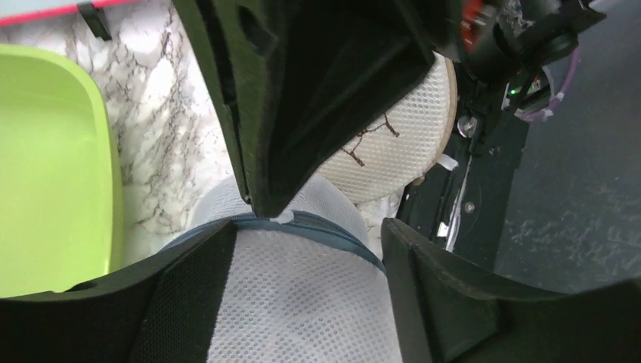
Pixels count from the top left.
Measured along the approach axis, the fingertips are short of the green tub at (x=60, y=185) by 0.118 meters.
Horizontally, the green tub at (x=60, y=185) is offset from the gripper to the left.
